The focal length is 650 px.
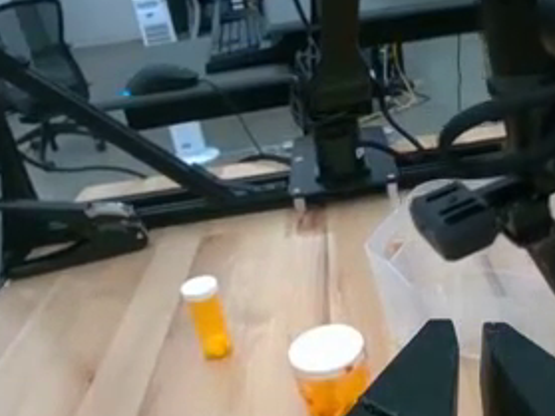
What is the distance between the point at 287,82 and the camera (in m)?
1.083

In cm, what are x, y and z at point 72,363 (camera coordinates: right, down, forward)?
(-15.6, 12.3, 54.4)

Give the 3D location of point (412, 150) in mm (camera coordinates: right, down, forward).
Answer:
(170, -72, 797)

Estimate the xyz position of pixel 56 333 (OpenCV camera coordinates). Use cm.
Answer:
(-18.2, 10.8, 59.2)

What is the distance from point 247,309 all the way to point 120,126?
10.94 inches

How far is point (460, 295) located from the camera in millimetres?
418

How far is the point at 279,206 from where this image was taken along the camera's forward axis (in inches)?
29.54

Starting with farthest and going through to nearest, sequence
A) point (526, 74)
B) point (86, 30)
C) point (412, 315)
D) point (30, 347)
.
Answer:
1. point (86, 30)
2. point (30, 347)
3. point (412, 315)
4. point (526, 74)

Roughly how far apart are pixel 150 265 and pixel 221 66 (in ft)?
1.821

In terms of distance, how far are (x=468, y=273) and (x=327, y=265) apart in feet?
0.687

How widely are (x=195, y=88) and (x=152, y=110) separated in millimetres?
77

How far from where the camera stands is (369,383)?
38.5 cm

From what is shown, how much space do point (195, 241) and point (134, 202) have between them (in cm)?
12.0

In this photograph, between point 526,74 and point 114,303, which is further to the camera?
point 114,303

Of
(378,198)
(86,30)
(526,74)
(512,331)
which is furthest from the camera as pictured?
(86,30)

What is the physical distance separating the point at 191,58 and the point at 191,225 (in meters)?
0.566

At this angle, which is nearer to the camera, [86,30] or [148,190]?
[148,190]

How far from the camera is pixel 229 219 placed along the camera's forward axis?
748 millimetres

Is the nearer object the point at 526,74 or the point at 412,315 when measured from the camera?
the point at 526,74

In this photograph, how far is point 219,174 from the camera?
841mm

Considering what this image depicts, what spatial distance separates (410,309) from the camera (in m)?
0.445

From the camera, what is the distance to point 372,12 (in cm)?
115.5

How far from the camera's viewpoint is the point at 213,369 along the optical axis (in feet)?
1.626
